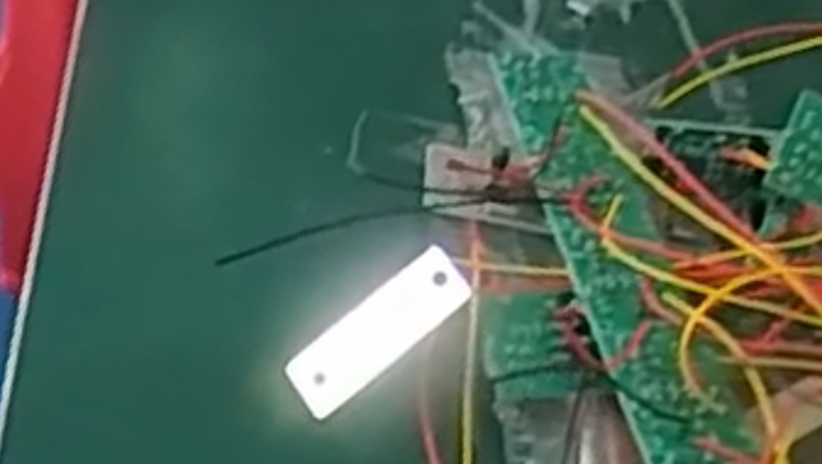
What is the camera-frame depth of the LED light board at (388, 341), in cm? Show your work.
Edges: (298, 397), (457, 267)
Actual size parallel to the image plane: about 4.8 cm
Size in pixels = sqrt((457 - 298)^2 + (397 - 267)^2) = 205 px
Focal length: about 1640 px
Distance = focal length * actual size / size in pixels = 1640 * 4.8 / 205 = 38.4 cm
